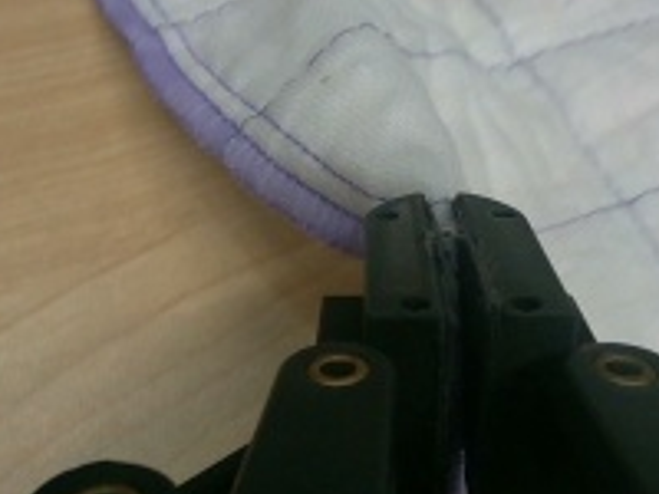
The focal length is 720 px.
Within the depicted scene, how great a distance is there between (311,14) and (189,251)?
6.1cm

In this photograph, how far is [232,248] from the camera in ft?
0.475

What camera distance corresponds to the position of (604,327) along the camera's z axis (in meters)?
0.140

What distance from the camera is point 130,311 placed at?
0.449 ft

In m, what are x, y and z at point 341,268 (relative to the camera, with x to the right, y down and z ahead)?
(0.002, 0.004, 0.142)

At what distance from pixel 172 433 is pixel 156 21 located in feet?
0.323

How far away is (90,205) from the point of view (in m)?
0.148

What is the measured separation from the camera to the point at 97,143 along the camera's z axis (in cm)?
15.6

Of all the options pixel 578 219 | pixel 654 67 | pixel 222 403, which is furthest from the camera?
pixel 654 67

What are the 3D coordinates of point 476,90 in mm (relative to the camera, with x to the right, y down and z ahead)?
(35, -38, 170)

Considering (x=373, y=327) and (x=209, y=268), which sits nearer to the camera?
(x=373, y=327)

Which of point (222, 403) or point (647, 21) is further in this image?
point (647, 21)

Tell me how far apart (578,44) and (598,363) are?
133 millimetres

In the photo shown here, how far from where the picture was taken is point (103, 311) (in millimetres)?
137

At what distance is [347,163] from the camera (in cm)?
11.7

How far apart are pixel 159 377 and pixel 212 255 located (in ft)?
0.086

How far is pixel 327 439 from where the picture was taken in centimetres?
6.2

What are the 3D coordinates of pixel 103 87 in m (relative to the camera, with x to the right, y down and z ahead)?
(-0.051, -0.036, 0.164)

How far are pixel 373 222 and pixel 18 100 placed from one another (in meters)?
0.102

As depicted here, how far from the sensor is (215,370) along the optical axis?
132 millimetres

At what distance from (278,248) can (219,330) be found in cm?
2.1

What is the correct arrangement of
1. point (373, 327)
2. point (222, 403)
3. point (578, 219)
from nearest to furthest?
point (373, 327) < point (222, 403) < point (578, 219)

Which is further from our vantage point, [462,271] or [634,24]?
[634,24]
